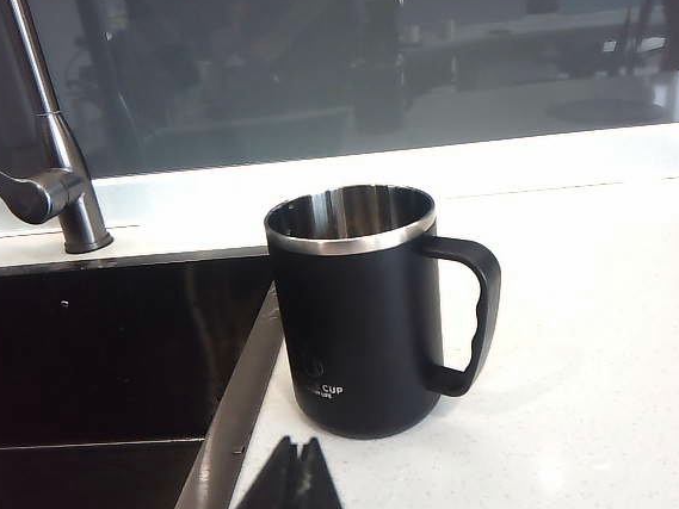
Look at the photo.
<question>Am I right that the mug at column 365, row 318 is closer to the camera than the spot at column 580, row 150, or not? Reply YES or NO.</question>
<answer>YES</answer>
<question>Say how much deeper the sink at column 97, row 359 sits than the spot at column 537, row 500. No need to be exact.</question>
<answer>roughly 313 millimetres</answer>
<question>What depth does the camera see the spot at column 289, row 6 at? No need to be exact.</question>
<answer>roughly 559 millimetres</answer>
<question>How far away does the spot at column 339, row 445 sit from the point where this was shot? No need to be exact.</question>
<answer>roughly 272 millimetres</answer>
